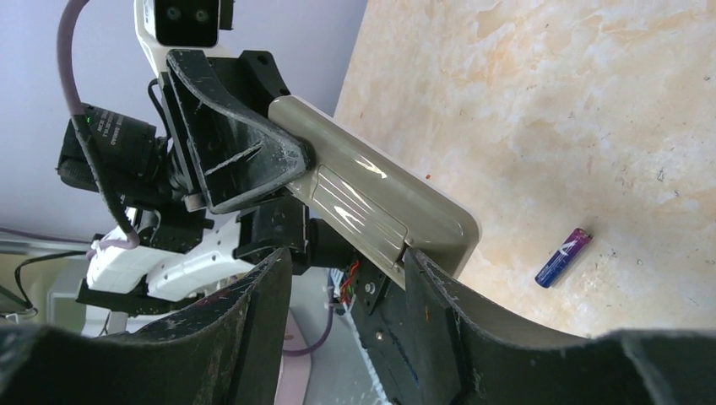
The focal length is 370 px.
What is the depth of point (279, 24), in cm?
60.6
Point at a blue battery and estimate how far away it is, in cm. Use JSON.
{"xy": [577, 240], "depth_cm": 21.4}
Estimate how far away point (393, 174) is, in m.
0.154
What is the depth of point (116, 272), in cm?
43.3
